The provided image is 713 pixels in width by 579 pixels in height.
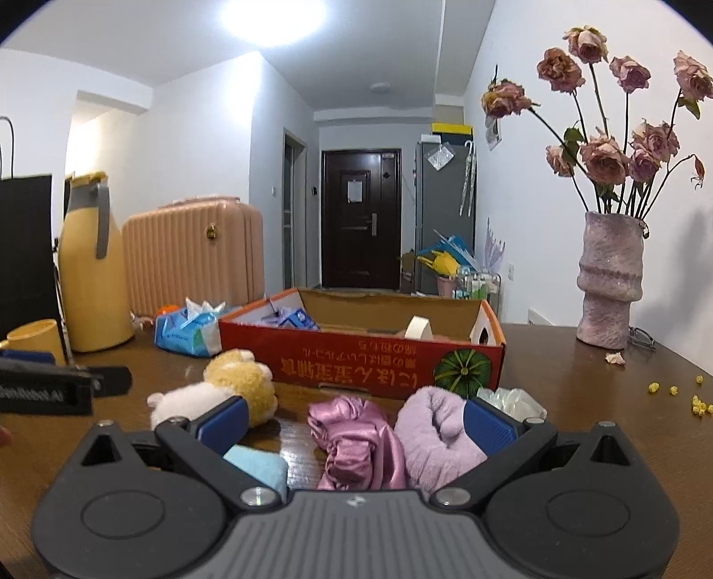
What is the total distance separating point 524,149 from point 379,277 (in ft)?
11.563

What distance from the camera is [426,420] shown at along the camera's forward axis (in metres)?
0.226

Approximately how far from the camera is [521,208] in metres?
1.551

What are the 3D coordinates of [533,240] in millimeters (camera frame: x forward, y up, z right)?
(1411, 392, 848)

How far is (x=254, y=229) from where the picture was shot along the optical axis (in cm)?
61.9

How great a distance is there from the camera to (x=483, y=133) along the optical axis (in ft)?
7.468

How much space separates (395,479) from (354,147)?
4.960 metres

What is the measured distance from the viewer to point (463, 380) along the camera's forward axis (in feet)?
1.039

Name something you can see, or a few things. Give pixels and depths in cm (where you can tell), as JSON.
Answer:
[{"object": "light blue cloth", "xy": [261, 468], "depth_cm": 19.0}, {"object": "box", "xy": [370, 356], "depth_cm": 33.6}, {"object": "lilac cloth", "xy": [435, 434], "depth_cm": 20.7}, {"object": "plush", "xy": [223, 392]}]

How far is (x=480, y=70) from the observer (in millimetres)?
2062

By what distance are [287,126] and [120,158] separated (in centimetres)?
198.2

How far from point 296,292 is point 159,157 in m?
3.211

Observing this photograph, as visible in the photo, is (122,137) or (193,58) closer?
(193,58)

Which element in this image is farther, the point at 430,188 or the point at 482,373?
the point at 430,188

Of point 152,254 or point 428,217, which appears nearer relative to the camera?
point 152,254

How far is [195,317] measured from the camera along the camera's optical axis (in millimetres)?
462

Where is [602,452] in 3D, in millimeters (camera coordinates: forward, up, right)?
(69, -37, 69)

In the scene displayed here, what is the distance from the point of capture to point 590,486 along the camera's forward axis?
5.0 cm
